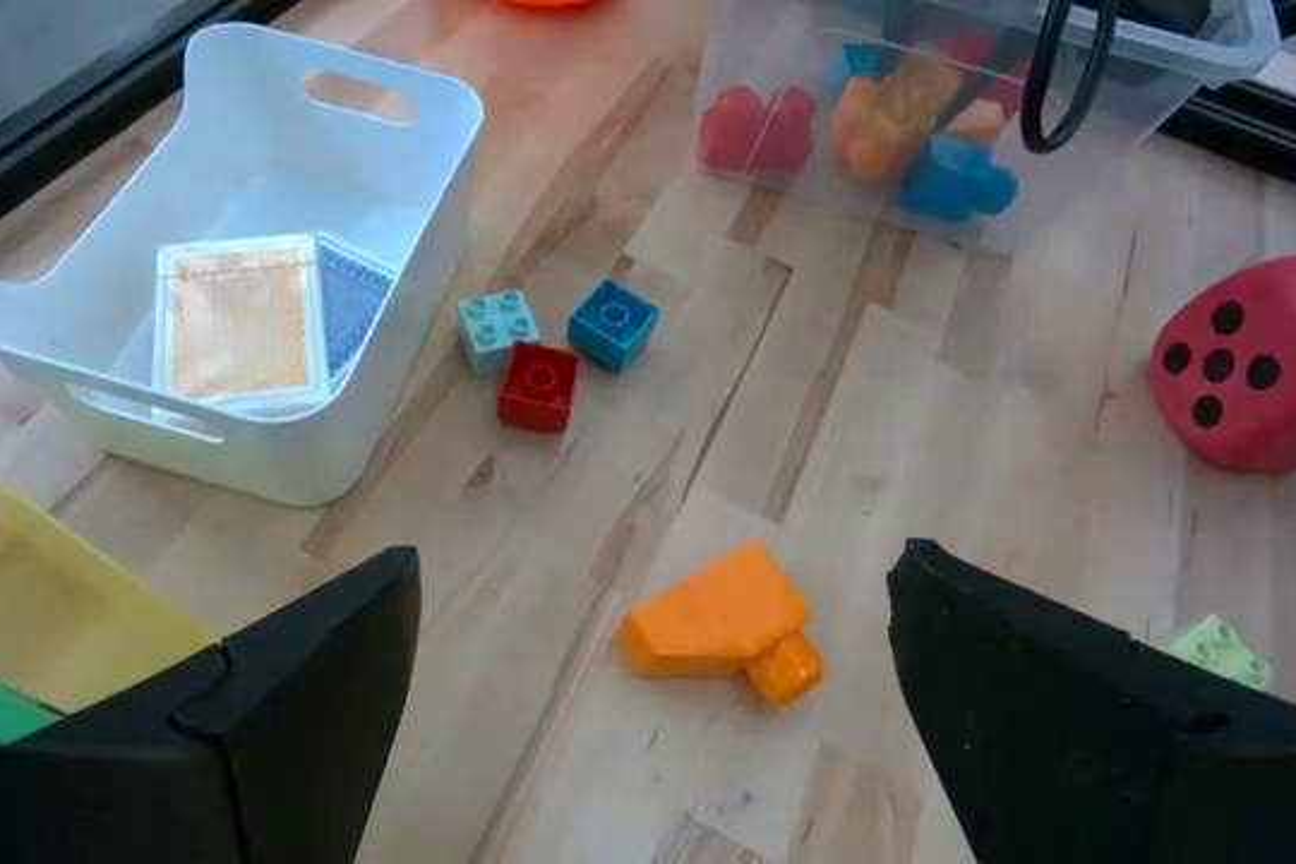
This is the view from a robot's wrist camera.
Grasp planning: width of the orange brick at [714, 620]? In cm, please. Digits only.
3.7
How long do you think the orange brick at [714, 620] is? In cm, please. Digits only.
6.7
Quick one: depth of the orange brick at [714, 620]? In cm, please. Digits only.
28.9
